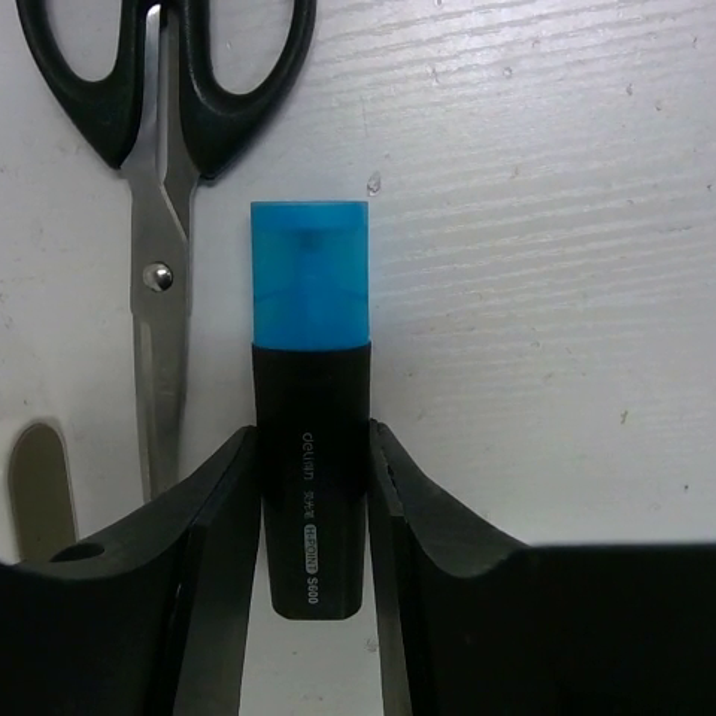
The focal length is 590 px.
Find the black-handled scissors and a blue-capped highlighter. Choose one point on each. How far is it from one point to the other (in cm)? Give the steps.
Black-handled scissors: pixel (209, 123), depth: about 12.8 cm
Blue-capped highlighter: pixel (309, 245), depth: about 12.0 cm
Offset across the image: about 3.6 cm
Depth offset = 12.8 - 12.0 = 0.8 cm
Distance = sqrt(offset across the image^2 + depth offset^2) = sqrt(3.6^2 + 0.8^2) = 3.7 cm
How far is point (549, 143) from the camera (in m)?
0.13
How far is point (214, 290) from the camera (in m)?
0.14
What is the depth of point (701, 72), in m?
0.13
